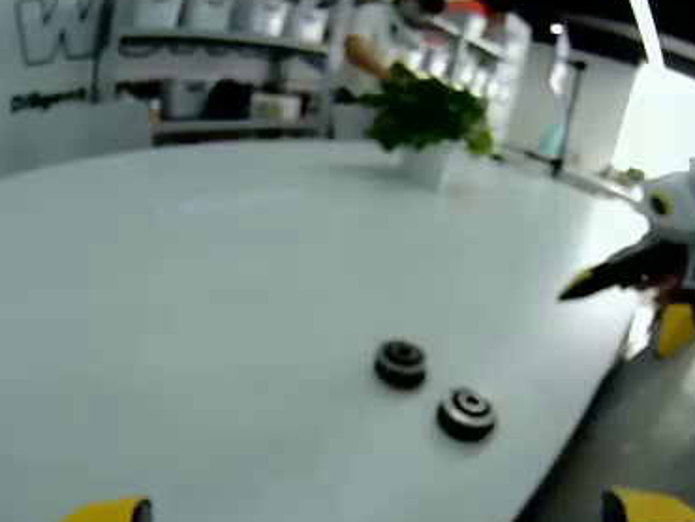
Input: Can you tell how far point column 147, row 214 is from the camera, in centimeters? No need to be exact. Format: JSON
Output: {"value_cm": 56}
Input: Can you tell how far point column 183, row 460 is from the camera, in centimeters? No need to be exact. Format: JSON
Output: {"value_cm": 20}
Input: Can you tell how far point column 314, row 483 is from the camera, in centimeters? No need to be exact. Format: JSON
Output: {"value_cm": 21}
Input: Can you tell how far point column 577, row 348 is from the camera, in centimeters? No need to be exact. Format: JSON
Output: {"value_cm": 38}
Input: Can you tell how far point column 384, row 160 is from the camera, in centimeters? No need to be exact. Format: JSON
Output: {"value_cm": 123}
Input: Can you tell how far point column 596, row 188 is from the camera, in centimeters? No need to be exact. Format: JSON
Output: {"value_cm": 317}
